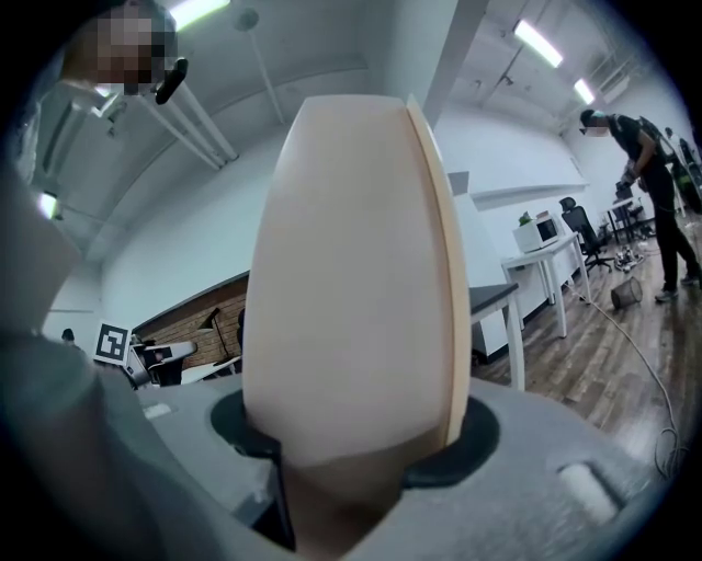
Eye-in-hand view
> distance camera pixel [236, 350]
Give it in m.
Approximately 1.33 metres
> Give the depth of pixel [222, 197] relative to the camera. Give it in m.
Approximately 1.37 metres
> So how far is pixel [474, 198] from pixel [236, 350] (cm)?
Approximately 282 centimetres
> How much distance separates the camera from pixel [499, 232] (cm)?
Approximately 142 centimetres
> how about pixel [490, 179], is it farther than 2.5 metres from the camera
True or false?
False
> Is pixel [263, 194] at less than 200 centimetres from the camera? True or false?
True
